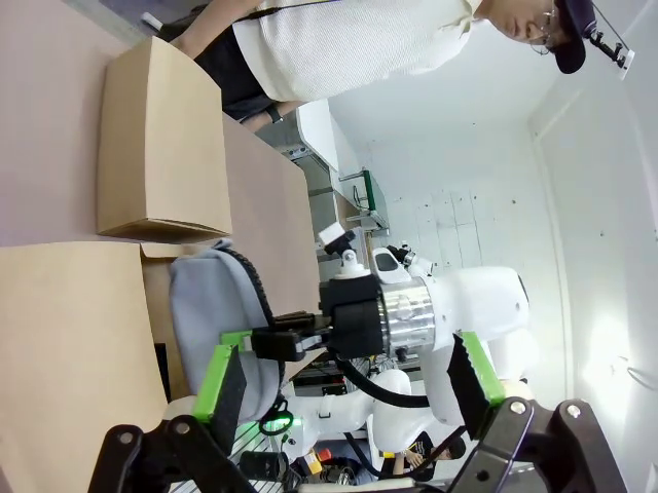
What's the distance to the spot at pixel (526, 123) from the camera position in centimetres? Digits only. 309
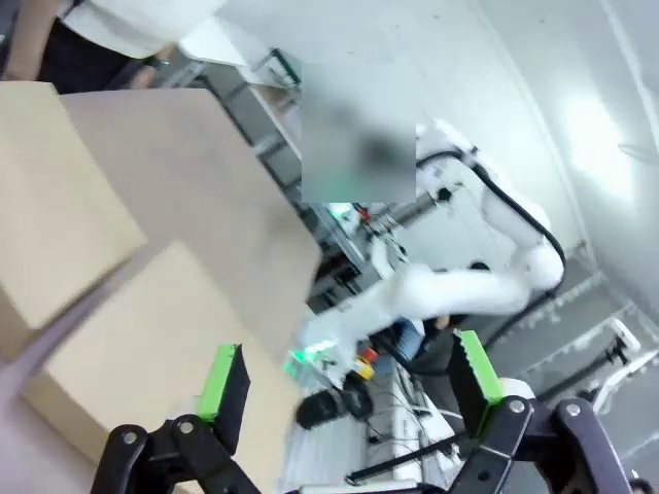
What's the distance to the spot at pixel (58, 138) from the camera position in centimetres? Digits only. 30
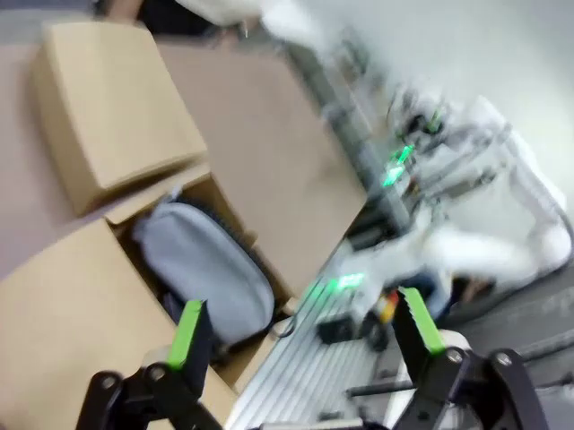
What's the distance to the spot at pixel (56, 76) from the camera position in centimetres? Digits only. 28
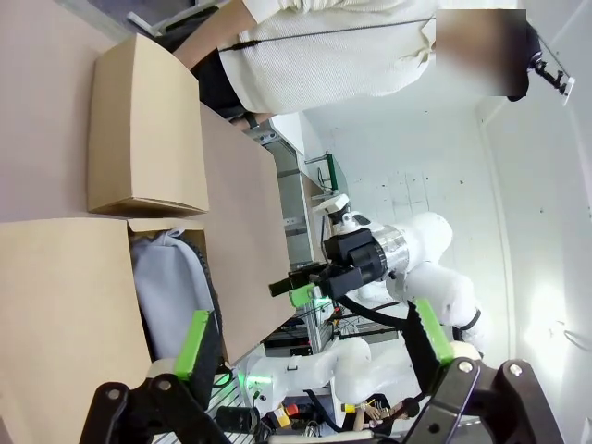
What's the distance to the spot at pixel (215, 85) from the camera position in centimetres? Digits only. 79
